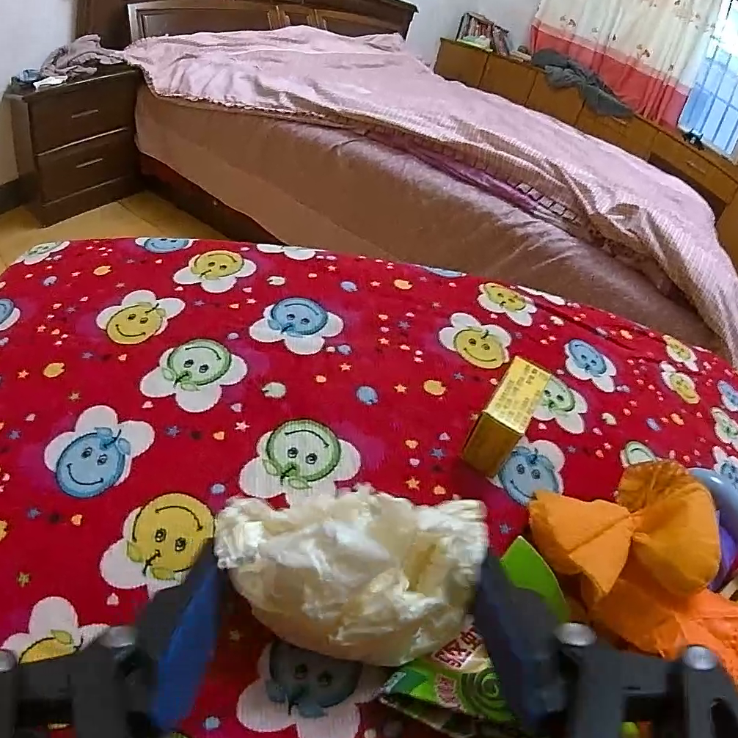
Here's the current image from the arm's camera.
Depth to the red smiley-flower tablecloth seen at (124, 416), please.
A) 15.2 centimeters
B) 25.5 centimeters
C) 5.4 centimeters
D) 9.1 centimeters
A)
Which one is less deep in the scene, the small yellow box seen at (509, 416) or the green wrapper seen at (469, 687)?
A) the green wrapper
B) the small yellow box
A)
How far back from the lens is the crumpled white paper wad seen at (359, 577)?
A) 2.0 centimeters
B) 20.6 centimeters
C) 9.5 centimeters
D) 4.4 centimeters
C)
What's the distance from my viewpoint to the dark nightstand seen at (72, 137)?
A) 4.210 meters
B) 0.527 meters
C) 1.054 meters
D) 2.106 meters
C)
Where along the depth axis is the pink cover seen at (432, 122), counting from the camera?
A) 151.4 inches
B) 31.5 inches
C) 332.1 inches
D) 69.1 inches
B)
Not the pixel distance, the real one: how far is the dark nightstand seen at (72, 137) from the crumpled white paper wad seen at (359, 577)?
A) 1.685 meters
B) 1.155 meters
A)
